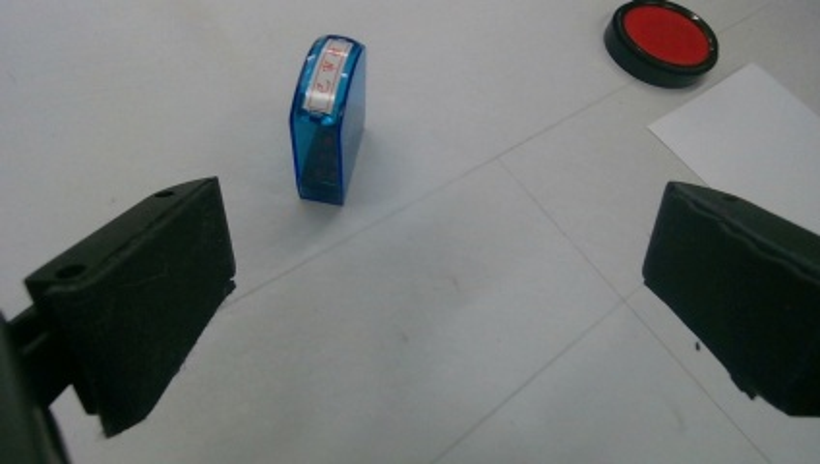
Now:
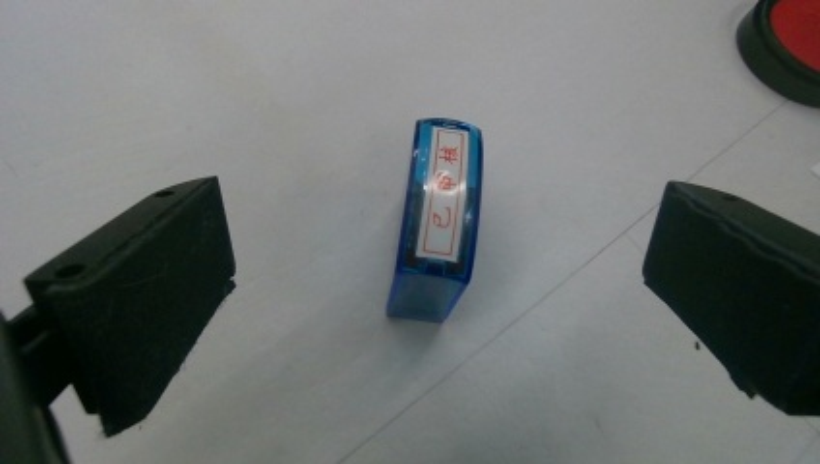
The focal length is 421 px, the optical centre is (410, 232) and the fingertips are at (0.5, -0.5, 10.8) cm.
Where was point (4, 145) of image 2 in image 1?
[7, 61]
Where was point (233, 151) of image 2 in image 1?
[193, 80]
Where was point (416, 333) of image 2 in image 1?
[321, 212]
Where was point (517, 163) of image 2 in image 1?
[418, 105]
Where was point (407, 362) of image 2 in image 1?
[311, 231]
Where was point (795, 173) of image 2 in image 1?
[636, 128]
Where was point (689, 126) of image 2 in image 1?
[558, 90]
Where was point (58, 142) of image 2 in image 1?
[53, 62]
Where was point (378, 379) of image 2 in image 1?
[287, 239]
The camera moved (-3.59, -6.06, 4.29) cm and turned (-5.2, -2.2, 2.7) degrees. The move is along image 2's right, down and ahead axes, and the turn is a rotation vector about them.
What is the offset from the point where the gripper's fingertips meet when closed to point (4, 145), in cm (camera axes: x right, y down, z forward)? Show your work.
In image 1: (7, 61)
Lens distortion: small
With the camera's turn undone = (7, 61) rotated by (5.2, 2.2, -2.7) degrees = (14, 41)
Shift in y = 41 - 145 = -104 px
Pixels from centre = 41 - 232 = -191 px
Depth = (focal length · move down - pixels from centre · move ahead) / shift = (421 · (-6.06) - (-191) · 4.29) / (-104) = (-2551.26 - (-819.39)) / (-104) = -1731.87 / (-104) = 16.7 cm
Right of the camera = (x - centre x) · depth / focal length = (4 - 410) · 16.7 / 421 = -16.1 cm
Down from the camera = (y - centre y) · depth / focal length = (145 - 232) · 16.7 / 421 = -3.5 cm
From the fingertips = (right, down, depth) - fingertips = (-16.1, -3.5, 16.7) - (0.5, -0.5, 10.8) = (-16.6, -3.0, 5.9) cm
Between the fingers? no
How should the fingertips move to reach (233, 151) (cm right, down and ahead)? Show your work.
In image 1: (193, 80)
Lens distortion: small
With the camera's turn undone = (193, 80) rotated by (5.2, 2.2, -2.7) degrees = (198, 49)
Shift in y = 49 - 151 = -102 px
Pixels from centre = 49 - 232 = -183 px
Depth = (focal length · move down - pixels from centre · move ahead) / shift = (421 · (-6.06) - (-183) · 4.29) / (-102) = (-2551.26 - (-785.07)) / (-102) = -1766.19 / (-102) = 17.3 cm
Right of the camera = (x - centre x) · depth / focal length = (233 - 410) · 17.3 / 421 = -7.3 cm
Down from the camera = (y - centre y) · depth / focal length = (151 - 232) · 17.3 / 421 = -3.3 cm
From the fingertips = (right, down, depth) - fingertips = (-7.3, -3.3, 17.3) - (0.5, -0.5, 10.8) = (-7.8, -2.8, 6.5) cm
Between the fingers? no
